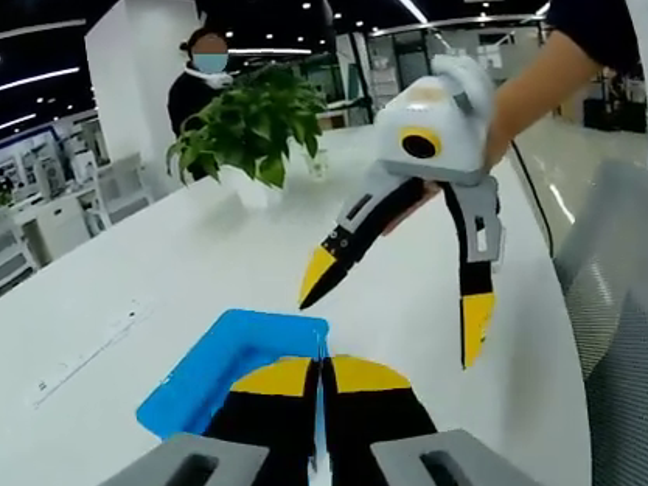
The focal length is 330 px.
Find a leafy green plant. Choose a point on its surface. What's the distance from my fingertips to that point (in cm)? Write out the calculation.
Where the fingertips would meet: pixel (327, 363), depth ≈ 11.6 cm
Leafy green plant: pixel (243, 131), depth ≈ 69.0 cm
Forward = object depth − fingertip depth = 69.0 − 11.6 = 57.4 cm
Right of the fingertips ≈ -16.6 cm
Down from the fingertips ≈ -22.9 cm
Distance = √(forward² + right² + down²) = √(57.4² + (-16.6)² + (-22.9)²) = 64.0 cm
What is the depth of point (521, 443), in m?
0.165
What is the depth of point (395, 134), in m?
0.203
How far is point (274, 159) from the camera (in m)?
0.715
